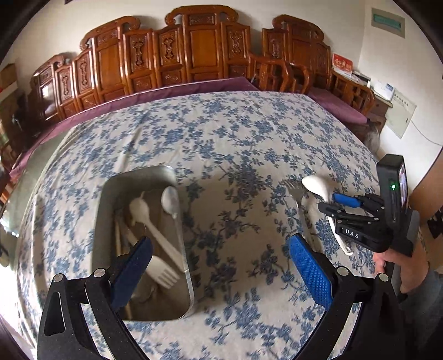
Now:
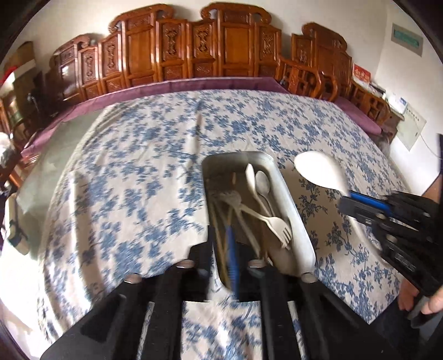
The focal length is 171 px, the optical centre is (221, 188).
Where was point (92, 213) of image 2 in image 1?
[44, 232]
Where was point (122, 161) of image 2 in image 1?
[68, 184]
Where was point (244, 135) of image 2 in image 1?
[175, 144]
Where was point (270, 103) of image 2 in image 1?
[221, 103]
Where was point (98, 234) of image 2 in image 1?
[46, 250]
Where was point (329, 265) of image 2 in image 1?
[249, 303]
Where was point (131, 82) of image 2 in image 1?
[104, 98]
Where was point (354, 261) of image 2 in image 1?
[296, 297]
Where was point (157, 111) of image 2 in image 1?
[106, 129]
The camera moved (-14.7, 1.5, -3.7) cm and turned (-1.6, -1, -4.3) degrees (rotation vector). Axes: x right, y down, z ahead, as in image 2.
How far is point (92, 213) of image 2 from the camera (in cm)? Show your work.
Match in image 1: (44, 232)
Lens distortion: too large to triangulate
Depth by eye ≈ 25.3 cm
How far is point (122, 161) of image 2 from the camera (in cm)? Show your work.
Match in image 1: (68, 184)
Lens distortion: too large to triangulate
Depth by eye ≈ 33.5 cm
